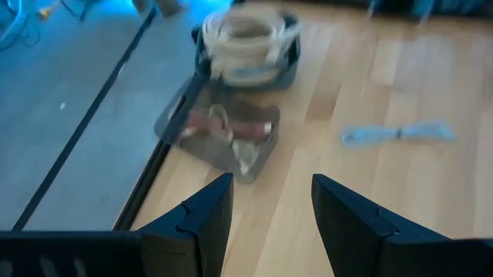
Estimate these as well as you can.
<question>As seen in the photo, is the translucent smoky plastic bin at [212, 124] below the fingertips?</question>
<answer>No.</answer>
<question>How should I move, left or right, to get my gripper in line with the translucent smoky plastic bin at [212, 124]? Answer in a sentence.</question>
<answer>I'm going with left.</answer>
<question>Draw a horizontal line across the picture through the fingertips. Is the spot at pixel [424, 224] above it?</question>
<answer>No.</answer>
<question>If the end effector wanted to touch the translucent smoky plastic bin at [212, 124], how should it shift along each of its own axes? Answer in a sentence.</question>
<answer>It's 85mm left, 86mm down and 391mm forward.</answer>
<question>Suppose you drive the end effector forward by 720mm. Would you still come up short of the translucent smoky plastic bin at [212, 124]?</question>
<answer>no</answer>
